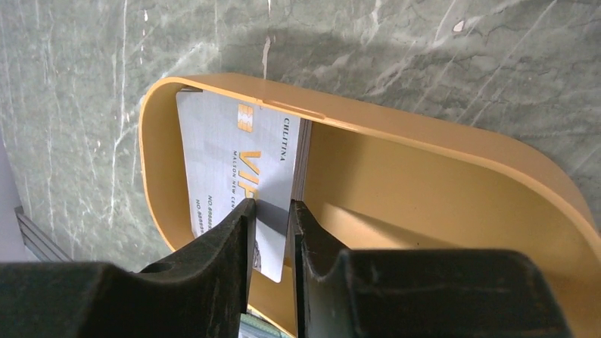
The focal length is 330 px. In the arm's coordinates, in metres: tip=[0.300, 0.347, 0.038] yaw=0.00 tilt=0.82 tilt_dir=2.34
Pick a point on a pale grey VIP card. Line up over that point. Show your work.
Pale grey VIP card: at (238, 134)
Where the gripper would land: (273, 207)
Gap right in the image ~ -0.013 m
Gap up in the image ~ 0.034 m
Image right, in the arm's axes = (cos(yaw), sin(yaw)) = (cos(0.00), sin(0.00)) = (1.000, 0.000)
Image up, in the arm's axes = (-sin(yaw), cos(yaw)) = (0.000, 1.000)
Move = gap right * image right + gap up * image up = -0.013 * (1.000, 0.000) + 0.034 * (0.000, 1.000) = (-0.013, 0.034) m
New position = tip + move = (0.300, 0.347) + (-0.013, 0.034) = (0.287, 0.381) m
Length of the move = sqrt((-0.013)**2 + 0.034**2) = 0.036 m
Lined up before moving (within 0.02 m)? 0.036 >= 0.02, so no
